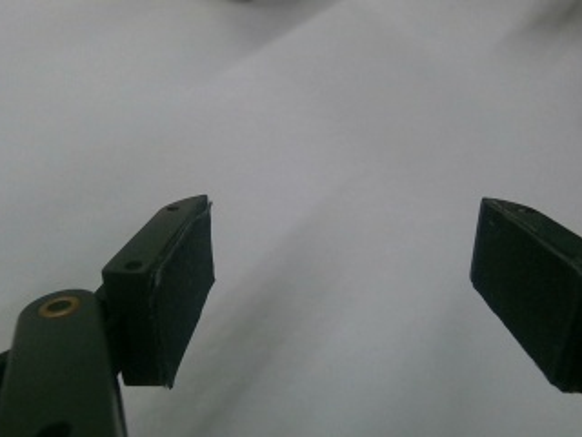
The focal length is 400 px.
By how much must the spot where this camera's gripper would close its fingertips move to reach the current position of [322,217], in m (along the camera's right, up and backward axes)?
(0.000, 0.002, -0.061)

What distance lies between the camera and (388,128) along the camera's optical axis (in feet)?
0.675

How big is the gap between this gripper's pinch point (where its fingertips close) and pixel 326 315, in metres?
0.053

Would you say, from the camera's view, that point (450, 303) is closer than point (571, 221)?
Yes

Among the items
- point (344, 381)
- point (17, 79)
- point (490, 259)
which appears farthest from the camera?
point (17, 79)

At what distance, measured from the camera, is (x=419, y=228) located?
17.8 centimetres

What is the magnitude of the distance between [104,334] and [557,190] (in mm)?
225

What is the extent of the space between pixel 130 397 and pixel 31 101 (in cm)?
13.6

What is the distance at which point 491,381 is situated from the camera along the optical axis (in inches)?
5.83

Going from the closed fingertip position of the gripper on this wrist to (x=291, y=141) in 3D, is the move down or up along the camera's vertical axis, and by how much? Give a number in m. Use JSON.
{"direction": "up", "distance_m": 0.039}

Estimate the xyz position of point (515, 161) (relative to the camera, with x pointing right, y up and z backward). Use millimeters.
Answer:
(122, 31, -210)

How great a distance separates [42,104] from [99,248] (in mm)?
78

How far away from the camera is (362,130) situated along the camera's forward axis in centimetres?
20.2

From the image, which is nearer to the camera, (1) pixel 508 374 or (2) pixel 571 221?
(1) pixel 508 374

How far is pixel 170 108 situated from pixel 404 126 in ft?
0.392

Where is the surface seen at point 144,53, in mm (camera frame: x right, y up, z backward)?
(-74, 84, -203)

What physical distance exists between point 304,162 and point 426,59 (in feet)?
0.390

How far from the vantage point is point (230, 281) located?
15.2cm

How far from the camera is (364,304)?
0.510ft

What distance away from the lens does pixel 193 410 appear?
0.421 ft

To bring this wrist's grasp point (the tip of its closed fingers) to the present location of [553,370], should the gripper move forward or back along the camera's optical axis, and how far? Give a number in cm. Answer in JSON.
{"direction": "back", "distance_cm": 3.8}

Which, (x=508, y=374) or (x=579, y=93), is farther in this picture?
(x=579, y=93)

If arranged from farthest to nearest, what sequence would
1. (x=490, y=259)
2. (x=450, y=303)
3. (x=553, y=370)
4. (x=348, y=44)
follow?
(x=348, y=44), (x=450, y=303), (x=490, y=259), (x=553, y=370)

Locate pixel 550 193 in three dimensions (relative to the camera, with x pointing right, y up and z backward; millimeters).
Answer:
(137, 13, -203)

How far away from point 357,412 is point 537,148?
7.04 inches

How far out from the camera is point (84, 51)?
197 mm

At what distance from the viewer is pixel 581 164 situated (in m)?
0.218
